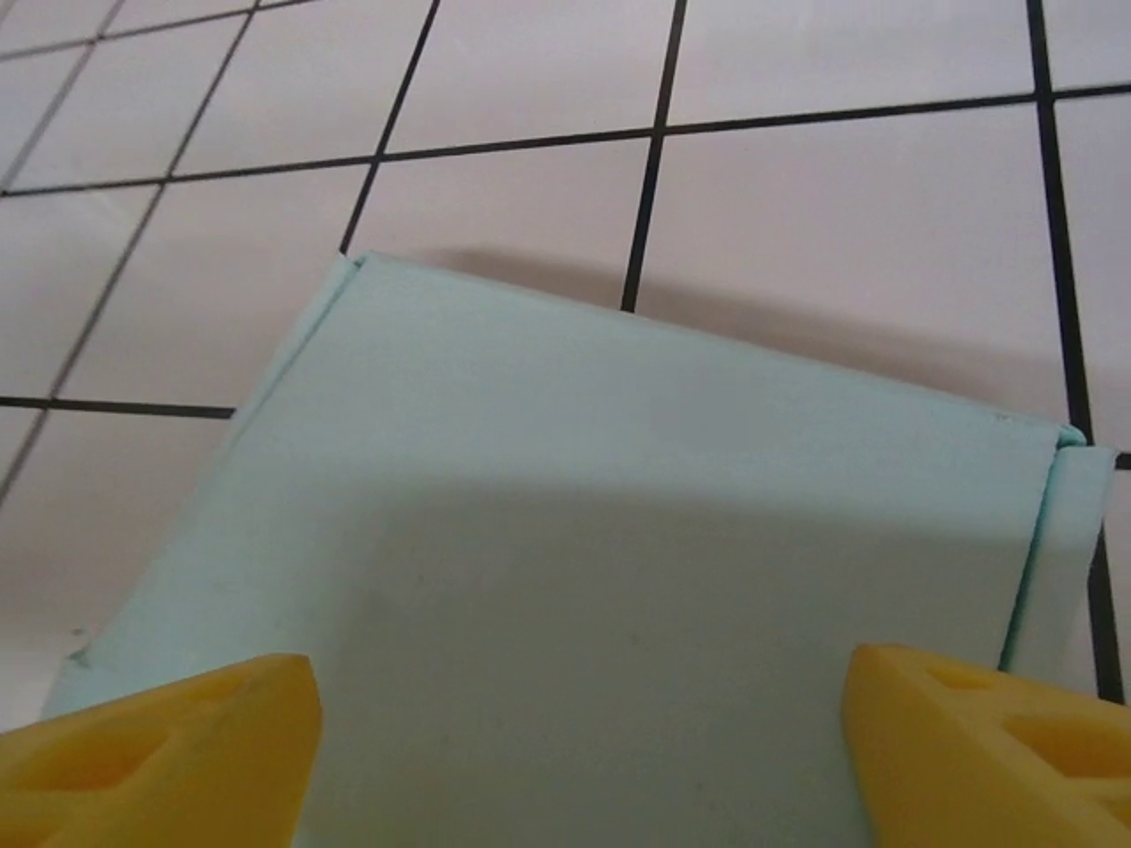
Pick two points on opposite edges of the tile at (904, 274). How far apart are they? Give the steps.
Actual span ≈ 9.5 cm
Endpoints: (641, 296), (1049, 262)
Apparent span = √((1049 − 641)² + (296 − 262)²) = 409 px
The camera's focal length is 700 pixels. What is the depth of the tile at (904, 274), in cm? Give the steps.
Depth = focal length × actual span ÷ apparent span = 700 × 9.5 ÷ 409 = 16.3 cm
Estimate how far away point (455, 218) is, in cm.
21.9
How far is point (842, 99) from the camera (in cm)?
19.5
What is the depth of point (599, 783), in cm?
10.3
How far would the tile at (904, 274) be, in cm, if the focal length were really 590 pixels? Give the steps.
Depth = focal length × actual span ÷ apparent span = 590 × 9.5 ÷ 409 = 13.7 cm
